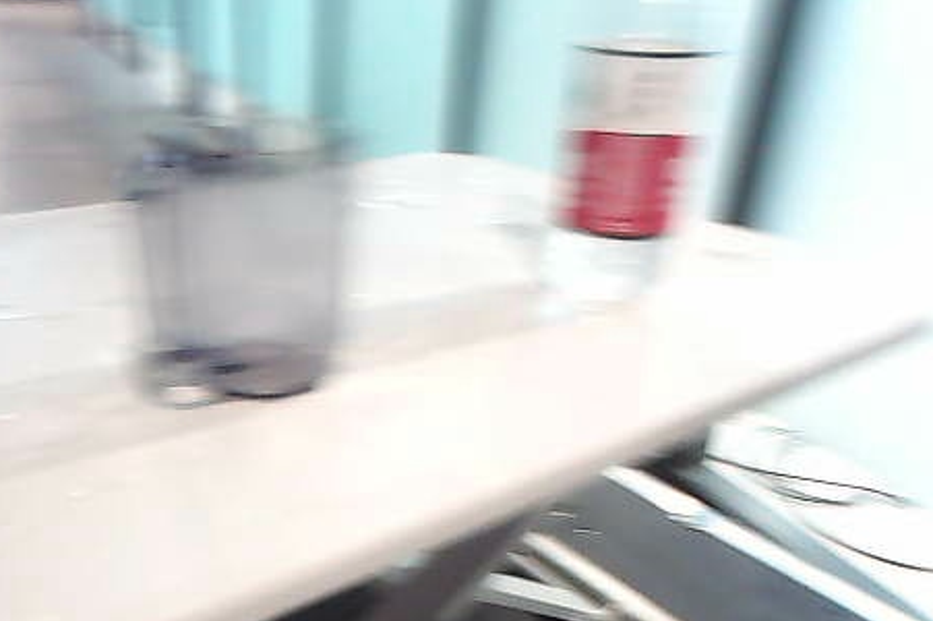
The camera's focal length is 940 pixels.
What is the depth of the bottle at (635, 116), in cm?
47.4
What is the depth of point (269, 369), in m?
0.39
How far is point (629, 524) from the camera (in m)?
0.93
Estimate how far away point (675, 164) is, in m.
0.48
